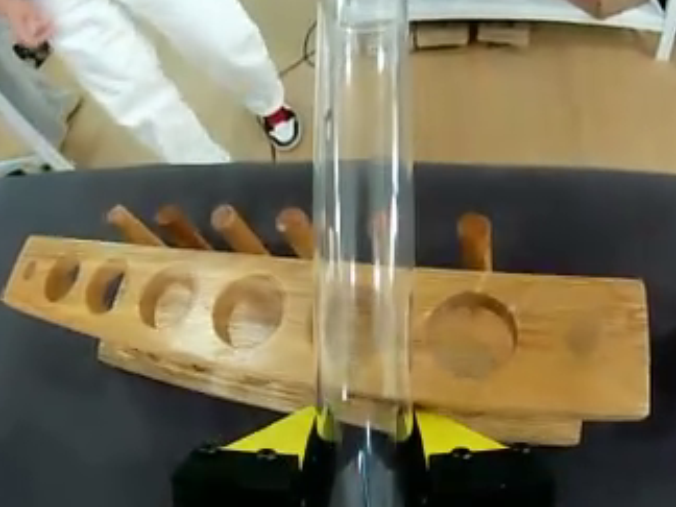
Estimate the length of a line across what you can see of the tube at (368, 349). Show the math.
Physical size ≈ 2.2 cm
Endpoints: (316, 349), (407, 349)
Apparent size = 407 − 316 = 91 px
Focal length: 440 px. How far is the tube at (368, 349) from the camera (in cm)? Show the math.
Depth = focal length × physical size ÷ apparent size = 440 × 2.2 ÷ 91 = 10.6 cm
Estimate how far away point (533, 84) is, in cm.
124.3
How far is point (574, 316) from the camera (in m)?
0.097
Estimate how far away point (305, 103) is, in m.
1.427
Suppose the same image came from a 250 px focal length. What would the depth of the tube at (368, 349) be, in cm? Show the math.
Depth = focal length × physical size ÷ apparent size = 250 × 2.2 ÷ 91 = 6.0 cm
